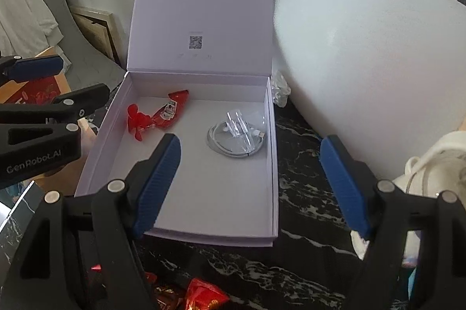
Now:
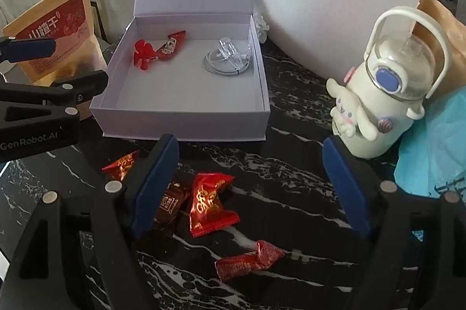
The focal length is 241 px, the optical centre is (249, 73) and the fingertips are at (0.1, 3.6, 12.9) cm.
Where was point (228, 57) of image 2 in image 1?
[237, 136]
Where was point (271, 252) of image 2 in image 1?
out of view
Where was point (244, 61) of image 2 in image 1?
[256, 141]
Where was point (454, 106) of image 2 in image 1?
out of view
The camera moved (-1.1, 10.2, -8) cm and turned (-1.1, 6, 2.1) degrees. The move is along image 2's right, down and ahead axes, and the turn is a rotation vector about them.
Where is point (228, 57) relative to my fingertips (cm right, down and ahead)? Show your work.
In image 1: (237, 136)
Lens distortion: small
Without the rotation = (237, 136) rotated by (1.1, -6, -2.1) degrees = (214, 133)
Shift in y = 133 − 57 = 76 px
Pixels from centre = 133 − 73 = 60 px
Depth = (focal length × move down − pixels from centre × move ahead) ÷ shift = (241 × 10.2 − 60 × (-8)) ÷ 76 = (2458.2 − (-480)) ÷ 76 = 2938.2 ÷ 76 = 38.7 cm
Right of the camera = (x − centre x) × depth ÷ focal length = (228 − 249) × 38.7 ÷ 241 = -3.4 cm
Down from the camera = (y − centre y) × depth ÷ focal length = (57 − 73) × 38.7 ÷ 241 = -2.6 cm
From the fingertips = (right, down, depth) − fingertips = (-3.4, -2.6, 38.7) − (0.1, 3.6, 12.9) = (-3.5, -6.2, 25.8) cm
Between the fingers? no
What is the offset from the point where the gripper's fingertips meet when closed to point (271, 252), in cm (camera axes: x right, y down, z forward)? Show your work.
In image 1: out of view, so can't triangulate
Depth by eye ≈ 18.9 cm
Right of the camera ≈ 2.2 cm
Down from the camera ≈ 17.8 cm
From the fingertips = (right, down, depth) − fingertips = (2.2, 17.8, 18.9) − (0.1, 3.6, 12.9) = (2.1, 14.2, 6.0) cm
Between the fingers? no
